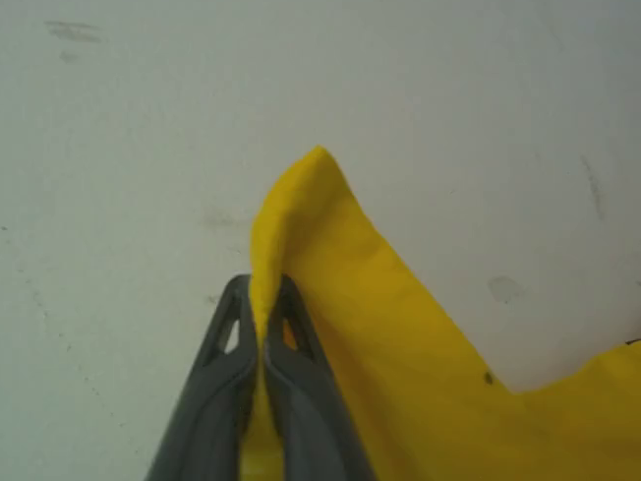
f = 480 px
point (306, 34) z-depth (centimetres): 18
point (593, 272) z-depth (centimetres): 20
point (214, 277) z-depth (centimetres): 16
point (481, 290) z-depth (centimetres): 18
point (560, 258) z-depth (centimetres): 19
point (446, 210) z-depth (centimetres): 18
